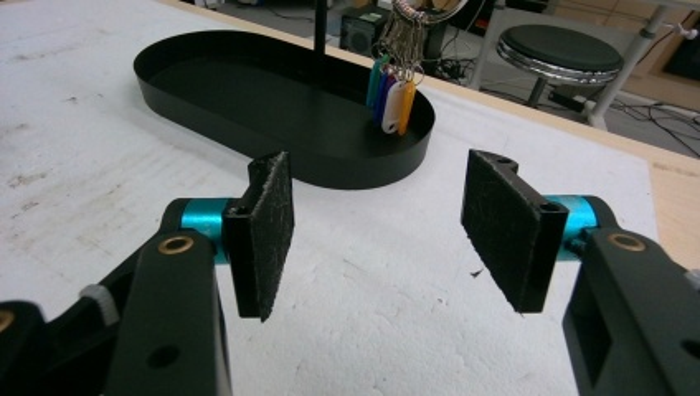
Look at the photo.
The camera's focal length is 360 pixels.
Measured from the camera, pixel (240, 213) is 3 inches away.
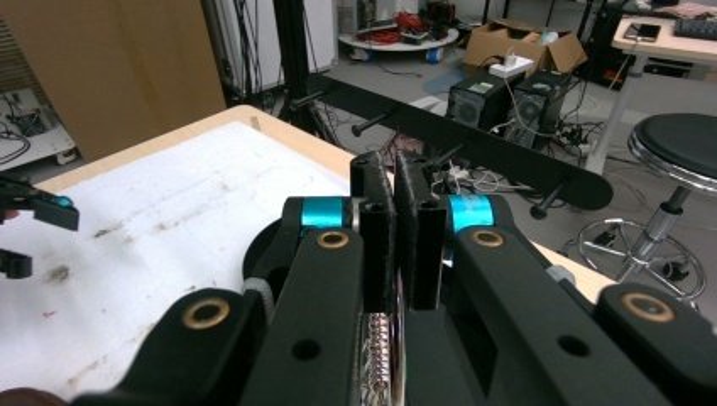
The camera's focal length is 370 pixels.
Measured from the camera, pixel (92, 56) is 60 inches away.
